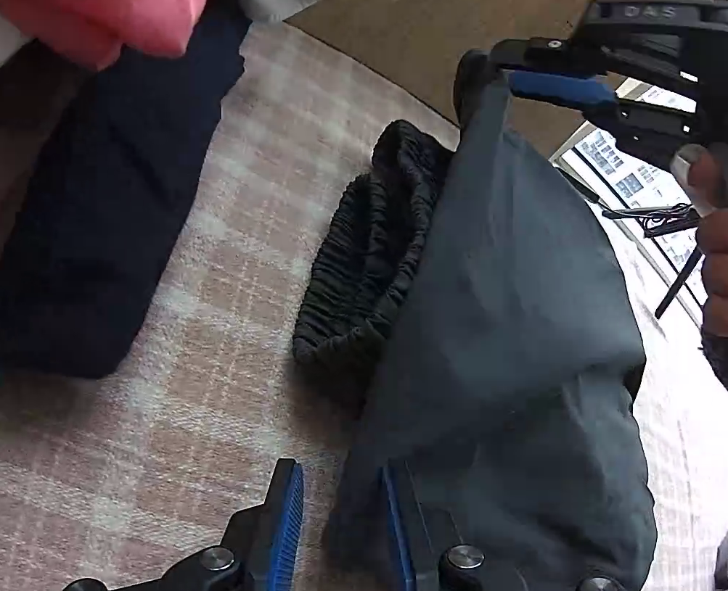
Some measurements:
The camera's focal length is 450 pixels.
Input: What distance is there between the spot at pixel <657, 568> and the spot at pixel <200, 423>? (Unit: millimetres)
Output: My estimate is 407 millimetres.
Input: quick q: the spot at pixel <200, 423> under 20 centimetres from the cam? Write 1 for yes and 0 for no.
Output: 1
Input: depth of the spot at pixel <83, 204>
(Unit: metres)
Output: Around 0.115 metres.
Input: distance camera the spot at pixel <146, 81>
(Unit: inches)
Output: Approximately 5.2 inches.
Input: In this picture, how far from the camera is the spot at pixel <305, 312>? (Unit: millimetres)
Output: The depth is 191 millimetres.
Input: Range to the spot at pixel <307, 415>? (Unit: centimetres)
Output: Its depth is about 17.4 centimetres.
